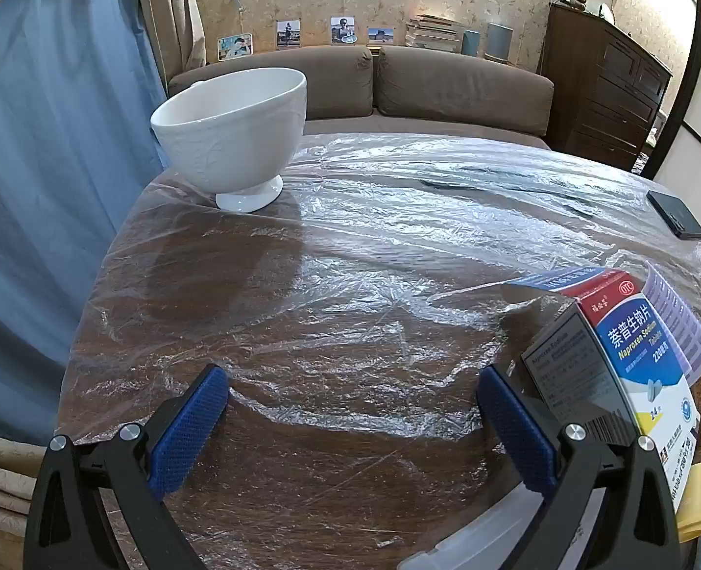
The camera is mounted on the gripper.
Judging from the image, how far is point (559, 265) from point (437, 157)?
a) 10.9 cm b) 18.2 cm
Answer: a
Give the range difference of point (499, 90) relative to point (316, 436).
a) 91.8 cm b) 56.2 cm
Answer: a
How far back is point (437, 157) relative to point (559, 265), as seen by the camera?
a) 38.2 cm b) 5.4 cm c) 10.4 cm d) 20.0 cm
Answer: b
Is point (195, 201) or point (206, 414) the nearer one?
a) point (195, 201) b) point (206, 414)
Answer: b
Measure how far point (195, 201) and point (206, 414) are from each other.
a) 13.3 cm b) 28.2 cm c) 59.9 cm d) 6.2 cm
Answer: a
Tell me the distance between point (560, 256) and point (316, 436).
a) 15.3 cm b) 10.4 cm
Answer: a
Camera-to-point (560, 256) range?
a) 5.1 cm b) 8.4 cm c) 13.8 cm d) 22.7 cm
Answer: c
